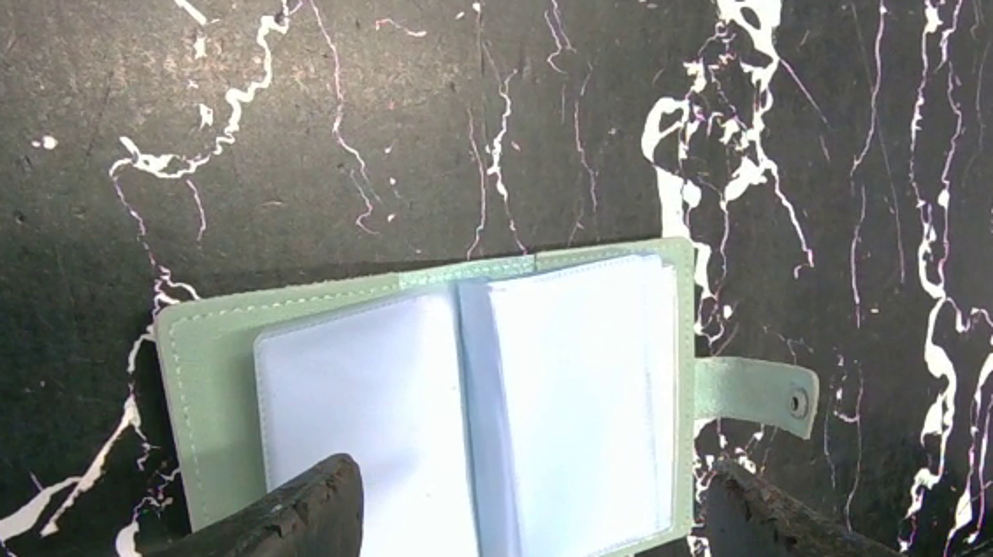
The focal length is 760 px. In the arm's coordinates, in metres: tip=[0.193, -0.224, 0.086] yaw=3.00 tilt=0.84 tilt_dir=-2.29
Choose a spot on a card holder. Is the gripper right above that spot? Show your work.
Card holder: pixel (419, 396)
Where the gripper would land: (409, 409)
Error right in the image ~ 0.004 m
Error up in the image ~ 0.004 m
Image right, in the arm's axes = (cos(yaw), sin(yaw)) = (cos(3.00), sin(3.00)) = (-0.990, 0.141)
Image up, in the arm's axes = (-sin(yaw), cos(yaw)) = (-0.141, -0.990)
Move = error right * image right + error up * image up = 0.004 * (-0.990, 0.141) + 0.004 * (-0.141, -0.990) = (-0.005, -0.003) m
New position = tip + move = (0.193, -0.224) + (-0.005, -0.003) = (0.188, -0.227) m
Length of the move = sqrt((-0.005)**2 + (-0.003)**2) = 0.006 m
Lined up (within 0.02 m)? 0.006 < 0.02, so yes
